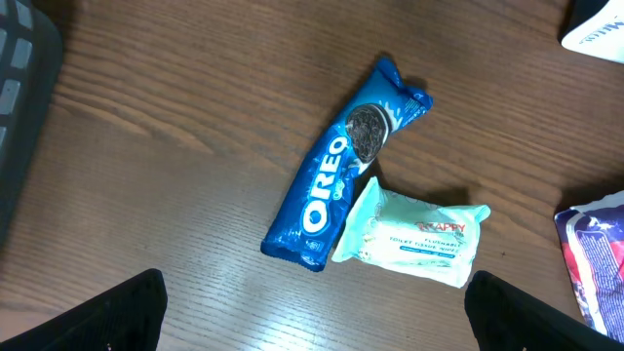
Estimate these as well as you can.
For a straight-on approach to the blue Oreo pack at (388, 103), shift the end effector 6.1 cm to the right and 1.1 cm up.
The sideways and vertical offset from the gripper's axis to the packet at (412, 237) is 8.1 cm to the right and 8.8 cm down.
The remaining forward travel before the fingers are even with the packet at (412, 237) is 14.2 cm.
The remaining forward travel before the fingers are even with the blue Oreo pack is 19.1 cm.
